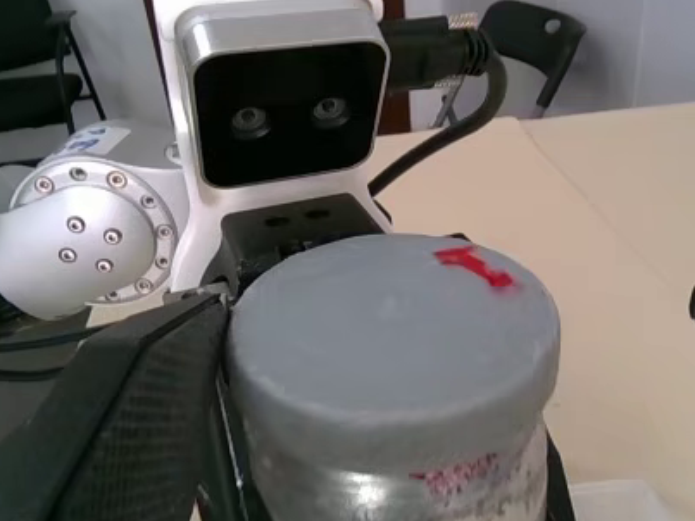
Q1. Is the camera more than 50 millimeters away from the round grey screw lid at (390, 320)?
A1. yes

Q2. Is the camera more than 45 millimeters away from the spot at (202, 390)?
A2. yes

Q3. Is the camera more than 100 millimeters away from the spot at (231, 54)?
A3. yes

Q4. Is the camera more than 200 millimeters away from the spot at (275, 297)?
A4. no

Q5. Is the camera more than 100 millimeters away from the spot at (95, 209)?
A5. yes

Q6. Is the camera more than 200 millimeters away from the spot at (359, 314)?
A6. no

